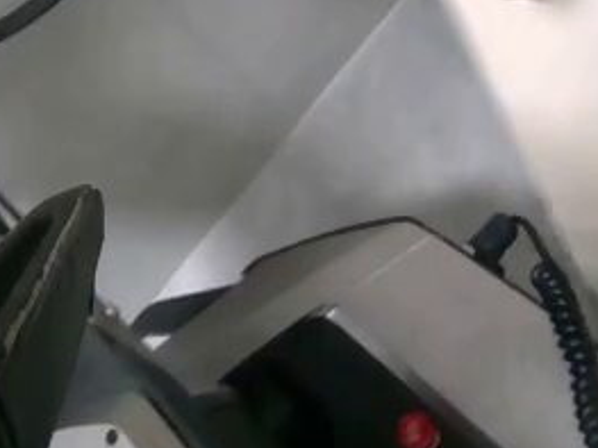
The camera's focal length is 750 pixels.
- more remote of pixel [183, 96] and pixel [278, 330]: pixel [183, 96]
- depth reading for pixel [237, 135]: 94 cm
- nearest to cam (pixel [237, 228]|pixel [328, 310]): pixel [328, 310]
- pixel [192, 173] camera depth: 93 cm
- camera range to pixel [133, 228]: 91 cm
